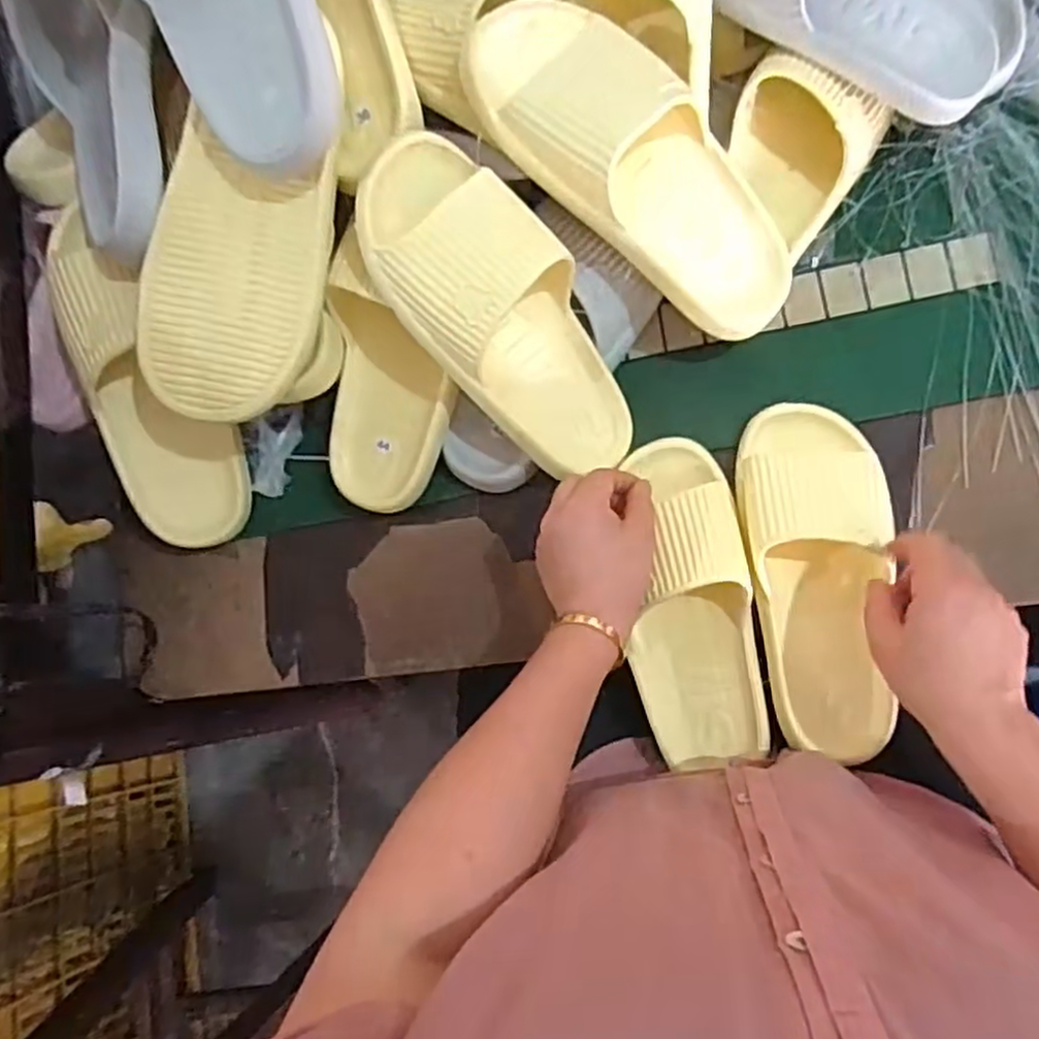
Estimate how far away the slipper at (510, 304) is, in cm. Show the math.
Opposite edges: (372, 164), (628, 451)
Real size across the line of sight ≈ 25.4 cm
Size in pixels = √((628 − 372)² + (451 − 164)²) = 385 px
Focal length ≈ 760 px
Depth = focal length × real size ÷ size in pixels = 760 × 25.4 ÷ 385 = 50.1 cm
